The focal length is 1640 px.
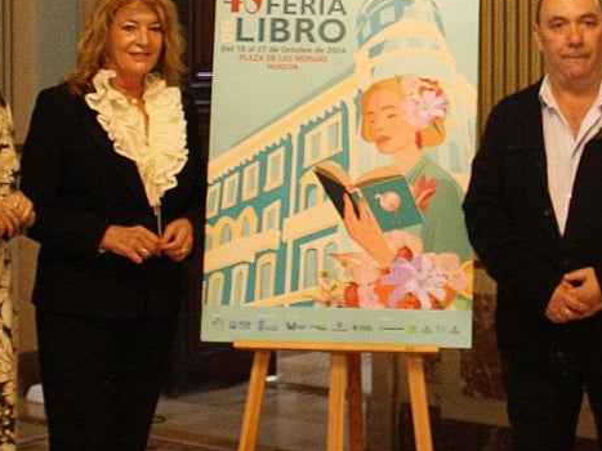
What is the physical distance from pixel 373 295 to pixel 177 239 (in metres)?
0.50

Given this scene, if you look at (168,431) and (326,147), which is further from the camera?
(168,431)

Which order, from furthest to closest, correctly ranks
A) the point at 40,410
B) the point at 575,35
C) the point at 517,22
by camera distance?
1. the point at 40,410
2. the point at 517,22
3. the point at 575,35

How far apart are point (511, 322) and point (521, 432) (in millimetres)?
274

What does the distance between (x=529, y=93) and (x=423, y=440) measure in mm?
897

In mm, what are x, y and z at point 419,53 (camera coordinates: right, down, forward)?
(299, -434, 4156)

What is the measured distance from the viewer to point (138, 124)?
4.11 metres

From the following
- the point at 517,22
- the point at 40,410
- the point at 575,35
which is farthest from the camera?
the point at 40,410

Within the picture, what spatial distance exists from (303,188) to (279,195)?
0.21ft

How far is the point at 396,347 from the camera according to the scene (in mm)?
4074

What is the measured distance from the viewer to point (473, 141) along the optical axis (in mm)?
4138

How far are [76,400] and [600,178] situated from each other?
138 cm

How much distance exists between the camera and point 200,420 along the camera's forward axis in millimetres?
7095

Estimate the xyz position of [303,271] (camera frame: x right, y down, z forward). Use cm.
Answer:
(1, 11, 415)

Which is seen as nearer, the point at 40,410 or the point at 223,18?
the point at 223,18

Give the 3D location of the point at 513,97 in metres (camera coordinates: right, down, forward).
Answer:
(0.53, -0.32, 4.11)

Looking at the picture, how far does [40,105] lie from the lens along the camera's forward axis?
414 cm

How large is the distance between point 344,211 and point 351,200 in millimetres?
33

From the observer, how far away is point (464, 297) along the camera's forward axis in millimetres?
4082

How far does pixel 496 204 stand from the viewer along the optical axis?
4026mm

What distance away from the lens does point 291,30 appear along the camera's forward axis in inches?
166

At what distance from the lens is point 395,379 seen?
6.22 metres
